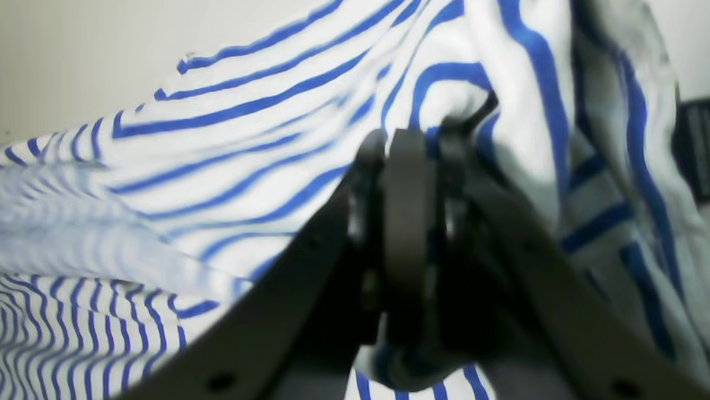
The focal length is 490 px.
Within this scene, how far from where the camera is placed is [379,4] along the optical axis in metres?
0.212

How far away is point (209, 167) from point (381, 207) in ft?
0.579

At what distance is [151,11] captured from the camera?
1.036ft

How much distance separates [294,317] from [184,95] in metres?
0.226

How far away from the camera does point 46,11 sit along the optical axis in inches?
15.31

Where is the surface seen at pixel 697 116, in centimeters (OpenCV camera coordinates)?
(11.1, -2.7, 14.7)

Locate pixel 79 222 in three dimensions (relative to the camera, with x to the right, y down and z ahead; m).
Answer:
(-0.169, 0.015, 0.331)

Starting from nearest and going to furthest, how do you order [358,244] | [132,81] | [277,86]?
[358,244], [277,86], [132,81]

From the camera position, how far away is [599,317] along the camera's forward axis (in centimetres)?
6.4

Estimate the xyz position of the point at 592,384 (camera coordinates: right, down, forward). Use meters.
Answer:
(0.028, 0.022, 0.054)

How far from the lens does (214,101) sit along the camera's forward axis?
9.93 inches

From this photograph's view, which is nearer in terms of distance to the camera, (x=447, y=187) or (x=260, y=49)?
(x=447, y=187)

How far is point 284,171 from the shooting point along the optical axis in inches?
8.74

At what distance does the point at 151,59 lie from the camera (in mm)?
315

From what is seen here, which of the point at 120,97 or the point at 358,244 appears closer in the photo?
the point at 358,244

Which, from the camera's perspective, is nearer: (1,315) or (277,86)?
(277,86)

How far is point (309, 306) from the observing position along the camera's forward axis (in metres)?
0.071

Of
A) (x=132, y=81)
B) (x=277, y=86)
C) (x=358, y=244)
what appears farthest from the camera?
(x=132, y=81)

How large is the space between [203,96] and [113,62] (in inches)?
4.73

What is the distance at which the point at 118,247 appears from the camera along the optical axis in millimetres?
291

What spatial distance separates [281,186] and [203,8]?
5.15 inches

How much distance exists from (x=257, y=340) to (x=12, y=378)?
0.413 m
